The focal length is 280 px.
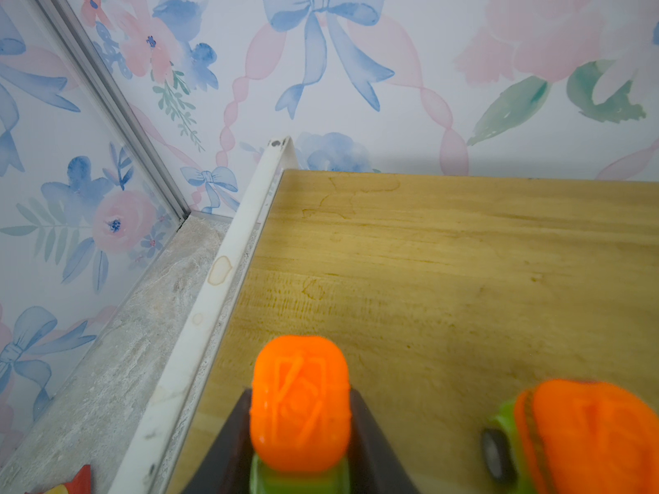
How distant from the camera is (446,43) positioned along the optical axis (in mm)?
315

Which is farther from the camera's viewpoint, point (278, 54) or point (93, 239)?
point (93, 239)

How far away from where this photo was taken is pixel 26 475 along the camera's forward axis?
35.8 cm

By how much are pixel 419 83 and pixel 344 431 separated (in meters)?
0.378

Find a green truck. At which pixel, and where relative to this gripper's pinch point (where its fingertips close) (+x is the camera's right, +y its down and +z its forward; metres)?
(300, 431), offset (0.004, -0.010, -0.029)

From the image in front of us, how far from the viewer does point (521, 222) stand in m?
0.147

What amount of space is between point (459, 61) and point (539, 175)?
0.182 metres

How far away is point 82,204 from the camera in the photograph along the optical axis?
46.1 centimetres

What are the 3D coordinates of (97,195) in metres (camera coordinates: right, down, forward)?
(-0.445, -0.093, 0.487)

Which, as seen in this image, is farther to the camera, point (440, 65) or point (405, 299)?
point (440, 65)

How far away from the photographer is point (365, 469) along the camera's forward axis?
0.067 metres

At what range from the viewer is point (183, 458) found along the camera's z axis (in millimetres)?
94

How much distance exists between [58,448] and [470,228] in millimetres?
610

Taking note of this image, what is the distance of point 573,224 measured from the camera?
14.5 centimetres

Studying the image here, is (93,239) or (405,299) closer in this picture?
(405,299)

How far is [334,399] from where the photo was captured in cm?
7.0

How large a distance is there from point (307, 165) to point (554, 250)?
0.399 m

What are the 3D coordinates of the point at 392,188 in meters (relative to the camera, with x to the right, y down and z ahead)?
(0.035, -0.032, 0.167)
